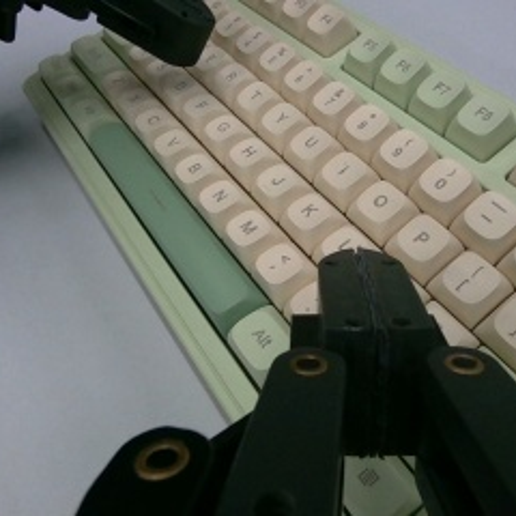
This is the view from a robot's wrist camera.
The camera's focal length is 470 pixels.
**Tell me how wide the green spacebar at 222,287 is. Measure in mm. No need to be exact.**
17 mm

